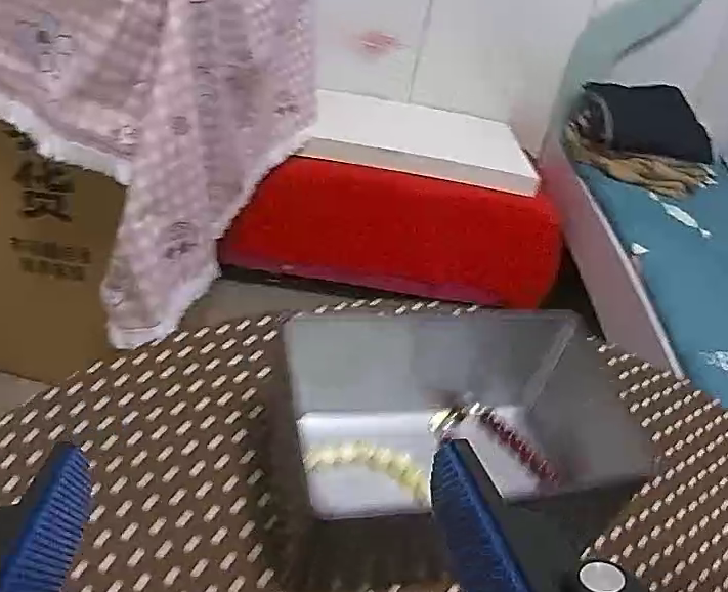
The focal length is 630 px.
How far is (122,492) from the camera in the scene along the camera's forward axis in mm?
246

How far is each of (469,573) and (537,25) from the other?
1554 millimetres

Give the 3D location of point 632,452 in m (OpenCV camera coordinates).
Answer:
(0.112, 0.063, 0.240)

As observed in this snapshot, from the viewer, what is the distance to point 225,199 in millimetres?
998

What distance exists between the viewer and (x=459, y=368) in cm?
29.7

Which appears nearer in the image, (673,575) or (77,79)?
(673,575)

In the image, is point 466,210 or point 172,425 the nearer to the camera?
point 172,425

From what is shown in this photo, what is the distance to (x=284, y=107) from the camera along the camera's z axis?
4.044ft

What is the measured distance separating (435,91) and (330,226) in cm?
47.9

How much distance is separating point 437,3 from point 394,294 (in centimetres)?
70.6

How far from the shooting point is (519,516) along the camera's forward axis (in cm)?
9.4

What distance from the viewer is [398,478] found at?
275 mm

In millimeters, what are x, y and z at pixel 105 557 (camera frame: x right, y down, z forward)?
(-99, 105, 221)

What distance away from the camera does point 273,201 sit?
1.307 meters

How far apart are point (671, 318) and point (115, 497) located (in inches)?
38.08

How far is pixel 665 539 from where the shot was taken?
0.282 m

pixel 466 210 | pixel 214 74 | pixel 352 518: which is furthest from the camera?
pixel 466 210
